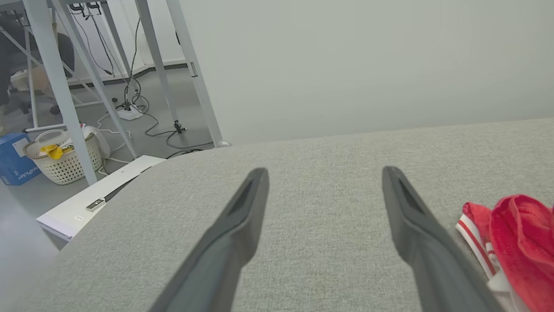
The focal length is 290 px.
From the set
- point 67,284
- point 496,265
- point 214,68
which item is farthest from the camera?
point 214,68

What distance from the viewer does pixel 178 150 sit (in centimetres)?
134.9

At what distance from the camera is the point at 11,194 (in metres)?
1.326

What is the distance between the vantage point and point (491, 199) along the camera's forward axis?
24.2 centimetres

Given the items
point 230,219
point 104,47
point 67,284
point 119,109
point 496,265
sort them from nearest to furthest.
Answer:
point 230,219 < point 496,265 < point 67,284 < point 119,109 < point 104,47

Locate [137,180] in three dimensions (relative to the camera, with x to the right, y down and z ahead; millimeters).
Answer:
(-207, 37, 452)

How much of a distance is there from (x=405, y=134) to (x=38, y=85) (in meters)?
2.738

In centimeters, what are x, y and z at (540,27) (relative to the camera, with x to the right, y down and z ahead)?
(48.4, -24.0, 45.7)

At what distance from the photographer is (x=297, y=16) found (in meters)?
0.491

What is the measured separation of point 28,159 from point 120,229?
1.389m

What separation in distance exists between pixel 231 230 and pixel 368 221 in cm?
20.4

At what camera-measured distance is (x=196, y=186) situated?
0.379 metres

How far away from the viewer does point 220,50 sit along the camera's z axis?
544 millimetres

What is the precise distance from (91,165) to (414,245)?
3.860ft

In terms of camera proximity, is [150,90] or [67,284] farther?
[150,90]

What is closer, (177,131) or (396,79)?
(396,79)

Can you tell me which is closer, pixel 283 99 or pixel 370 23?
pixel 370 23

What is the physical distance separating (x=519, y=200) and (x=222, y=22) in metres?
0.498

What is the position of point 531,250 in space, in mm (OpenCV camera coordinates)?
(154, 58, 152)

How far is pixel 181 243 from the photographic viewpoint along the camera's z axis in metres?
0.293

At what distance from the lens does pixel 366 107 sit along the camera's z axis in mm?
561

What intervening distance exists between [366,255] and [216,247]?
0.182 m

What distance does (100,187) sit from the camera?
2.710 ft
